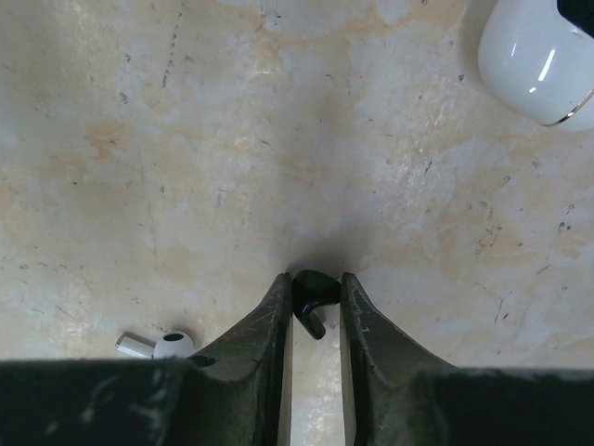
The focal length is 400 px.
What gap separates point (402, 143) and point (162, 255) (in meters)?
0.094

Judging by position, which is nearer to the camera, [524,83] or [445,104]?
[524,83]

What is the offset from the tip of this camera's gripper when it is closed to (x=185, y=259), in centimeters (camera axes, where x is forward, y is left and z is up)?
(0.2, 4.9, 0.8)

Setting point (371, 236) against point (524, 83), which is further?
point (371, 236)

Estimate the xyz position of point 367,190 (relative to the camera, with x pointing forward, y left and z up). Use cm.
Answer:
(13.5, -2.4, 1.1)

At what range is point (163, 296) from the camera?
0.520 feet

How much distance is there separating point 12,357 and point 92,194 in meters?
0.089

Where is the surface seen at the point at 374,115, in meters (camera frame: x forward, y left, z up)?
(0.125, -0.024, 0.034)

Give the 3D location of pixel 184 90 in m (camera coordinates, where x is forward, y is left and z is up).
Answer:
(0.126, 0.034, 0.040)

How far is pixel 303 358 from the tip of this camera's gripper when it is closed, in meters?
0.040

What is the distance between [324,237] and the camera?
0.470 feet

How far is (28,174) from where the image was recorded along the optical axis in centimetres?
14.1

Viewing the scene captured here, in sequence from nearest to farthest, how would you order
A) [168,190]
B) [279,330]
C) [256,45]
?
[279,330]
[256,45]
[168,190]

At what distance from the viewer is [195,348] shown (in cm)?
16.8

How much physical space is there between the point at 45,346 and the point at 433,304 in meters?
0.159

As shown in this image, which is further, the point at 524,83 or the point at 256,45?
the point at 256,45

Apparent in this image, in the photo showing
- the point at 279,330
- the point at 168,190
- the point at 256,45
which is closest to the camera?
the point at 279,330

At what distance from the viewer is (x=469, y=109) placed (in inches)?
4.78

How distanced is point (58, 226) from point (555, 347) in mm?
199

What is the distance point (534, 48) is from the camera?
0.094m

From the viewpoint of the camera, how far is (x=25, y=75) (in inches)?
5.04

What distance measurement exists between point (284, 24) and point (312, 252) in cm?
7.5

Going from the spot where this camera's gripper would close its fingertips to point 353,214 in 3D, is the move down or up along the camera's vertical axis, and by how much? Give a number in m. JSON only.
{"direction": "up", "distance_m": 0.025}

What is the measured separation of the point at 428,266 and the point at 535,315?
0.166ft

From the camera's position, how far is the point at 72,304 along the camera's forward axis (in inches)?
6.41

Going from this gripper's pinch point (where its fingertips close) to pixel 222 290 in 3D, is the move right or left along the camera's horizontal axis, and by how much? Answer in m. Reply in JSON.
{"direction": "left", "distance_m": 0.037}

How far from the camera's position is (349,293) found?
4.63 inches
